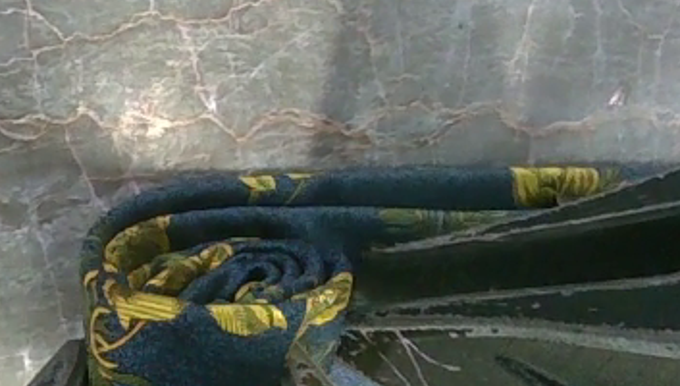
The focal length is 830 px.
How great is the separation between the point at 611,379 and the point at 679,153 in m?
0.102

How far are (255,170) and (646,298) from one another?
77mm

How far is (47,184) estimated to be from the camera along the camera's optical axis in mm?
154

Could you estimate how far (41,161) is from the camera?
15.3cm

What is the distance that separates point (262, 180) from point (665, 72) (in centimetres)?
10.9

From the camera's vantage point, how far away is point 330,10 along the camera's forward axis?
174 mm

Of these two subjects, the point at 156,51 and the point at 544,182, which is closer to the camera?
the point at 156,51

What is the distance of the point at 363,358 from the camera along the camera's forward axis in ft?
0.545

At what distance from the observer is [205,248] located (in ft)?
0.502

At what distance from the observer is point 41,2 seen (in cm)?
14.6

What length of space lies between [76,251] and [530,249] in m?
0.088

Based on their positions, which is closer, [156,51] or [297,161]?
[156,51]

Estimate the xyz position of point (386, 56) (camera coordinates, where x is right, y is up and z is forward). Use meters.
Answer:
(0.009, 0.028, 0.183)

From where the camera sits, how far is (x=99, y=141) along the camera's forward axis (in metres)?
0.157

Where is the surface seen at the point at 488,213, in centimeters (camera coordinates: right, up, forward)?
(3.1, -0.5, 18.9)

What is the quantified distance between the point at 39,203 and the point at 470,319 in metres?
0.083

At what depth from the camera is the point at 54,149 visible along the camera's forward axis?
15.3cm

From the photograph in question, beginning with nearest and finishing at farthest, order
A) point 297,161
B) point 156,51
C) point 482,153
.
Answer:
point 156,51 → point 297,161 → point 482,153

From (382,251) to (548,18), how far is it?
6.7 cm

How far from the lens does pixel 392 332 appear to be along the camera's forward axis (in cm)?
15.9

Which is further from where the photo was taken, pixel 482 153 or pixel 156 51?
pixel 482 153

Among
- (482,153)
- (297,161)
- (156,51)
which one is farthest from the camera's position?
(482,153)

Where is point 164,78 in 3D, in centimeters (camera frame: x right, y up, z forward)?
(-3.4, 2.2, 16.0)
